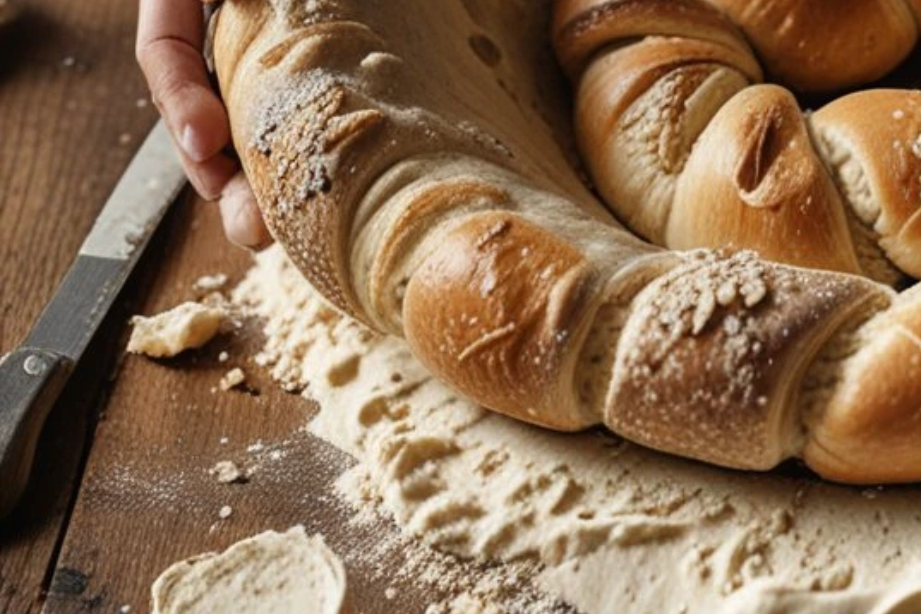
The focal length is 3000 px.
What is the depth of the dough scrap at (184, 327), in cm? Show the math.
Opposite edges: (126, 348), (229, 315)
True size ≈ 3.5 cm
Apparent size = √((229 - 126)² + (348 - 315)²) = 108 px
Distance from the camera = focal length · true size / apparent size = 3000 · 3.5 / 108 = 97.2 cm
